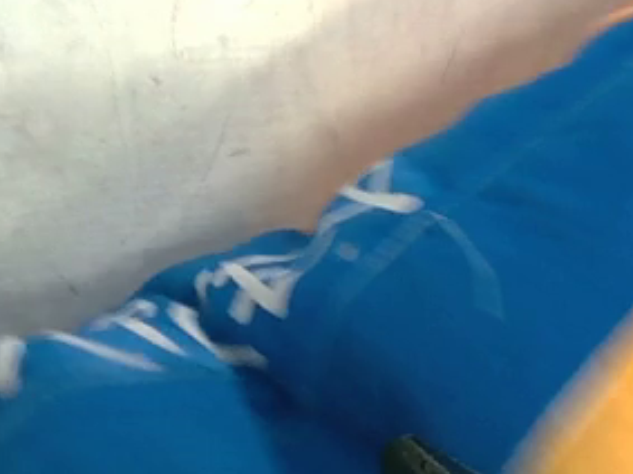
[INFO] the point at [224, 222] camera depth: 0.26 m.
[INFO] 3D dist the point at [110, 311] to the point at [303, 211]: 0.07 m.
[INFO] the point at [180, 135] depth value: 0.25 m.
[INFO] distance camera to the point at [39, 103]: 0.23 m.
